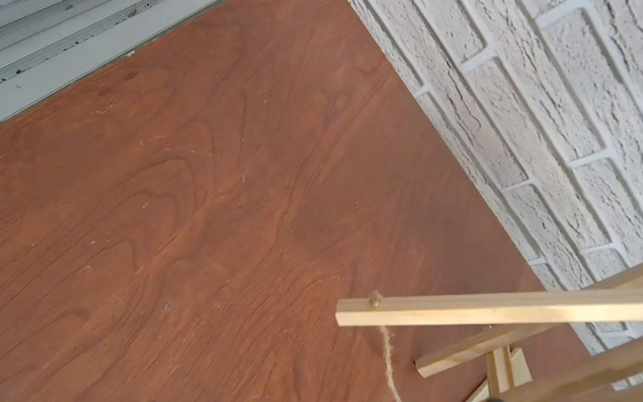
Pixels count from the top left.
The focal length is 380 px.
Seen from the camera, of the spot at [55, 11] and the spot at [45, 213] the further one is the spot at [55, 11].
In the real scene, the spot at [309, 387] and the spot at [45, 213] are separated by 9 inches, point to point.
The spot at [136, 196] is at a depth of 11 inches.
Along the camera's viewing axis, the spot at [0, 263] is 9 inches out.
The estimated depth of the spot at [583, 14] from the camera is 15 inches.
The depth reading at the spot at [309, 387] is 13 inches.
